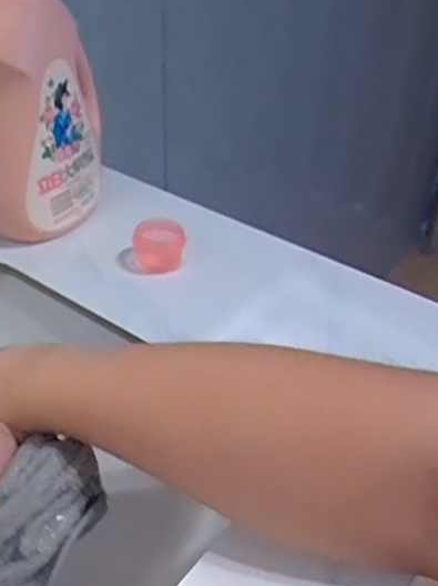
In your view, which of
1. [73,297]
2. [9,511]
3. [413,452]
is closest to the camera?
[413,452]

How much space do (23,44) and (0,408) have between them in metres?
0.271

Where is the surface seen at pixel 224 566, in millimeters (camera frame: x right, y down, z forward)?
(3, 137, 317)

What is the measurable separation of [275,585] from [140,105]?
670mm

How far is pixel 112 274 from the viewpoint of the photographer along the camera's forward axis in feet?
1.683

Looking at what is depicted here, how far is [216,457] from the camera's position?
0.991 feet

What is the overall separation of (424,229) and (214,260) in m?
1.833

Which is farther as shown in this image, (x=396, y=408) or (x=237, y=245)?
(x=237, y=245)

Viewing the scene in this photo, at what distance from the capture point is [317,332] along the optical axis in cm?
50.8

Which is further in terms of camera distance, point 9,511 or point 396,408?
point 9,511

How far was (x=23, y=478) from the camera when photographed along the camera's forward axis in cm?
33.5

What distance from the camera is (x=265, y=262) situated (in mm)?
536

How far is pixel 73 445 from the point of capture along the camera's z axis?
1.155 ft

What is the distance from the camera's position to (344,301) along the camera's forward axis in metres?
0.522

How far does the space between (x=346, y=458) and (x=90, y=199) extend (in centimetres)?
37.7

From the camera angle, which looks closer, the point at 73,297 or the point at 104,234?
the point at 73,297

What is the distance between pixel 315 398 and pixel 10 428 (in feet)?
0.563

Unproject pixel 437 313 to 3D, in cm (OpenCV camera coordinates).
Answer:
(17.2, 1.6, 50.4)

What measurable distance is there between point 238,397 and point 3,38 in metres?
0.321

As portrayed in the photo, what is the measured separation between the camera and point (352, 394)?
294 millimetres

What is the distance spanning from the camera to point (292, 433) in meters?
0.289

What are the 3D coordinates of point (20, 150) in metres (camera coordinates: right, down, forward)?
(-0.151, -0.108, 0.493)

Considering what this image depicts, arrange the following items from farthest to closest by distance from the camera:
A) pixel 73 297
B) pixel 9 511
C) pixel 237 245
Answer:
pixel 237 245
pixel 73 297
pixel 9 511
